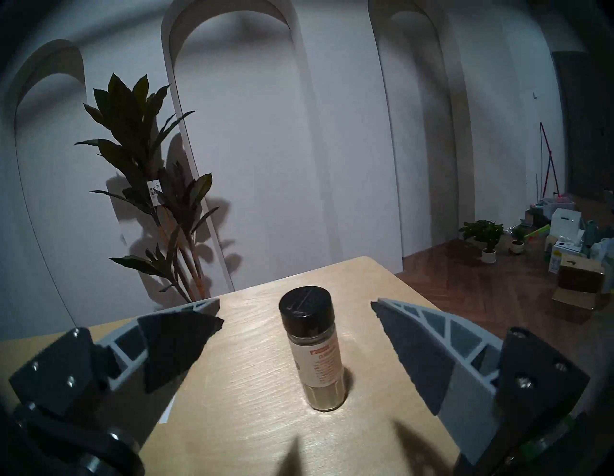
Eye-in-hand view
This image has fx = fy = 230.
In this picture, how far from the camera is the spot at pixel <132, 151> in m? 0.98 m
Checking: how far is the spot at pixel <462, 58> from my camera right now in m? 1.51 m
Say how far the spot at pixel <132, 151> is from the spot at pixel <219, 129>. (in m) 0.59 m
If I'm looking through this camera, how far away is the spot at pixel <219, 129> in m? 1.43 m
distance camera the spot at pixel <263, 160>
(in m) 1.54 m
Find the real distance, not the image one, between the spot at pixel <263, 160> and the spot at pixel <317, 92>. (in m) 0.54 m
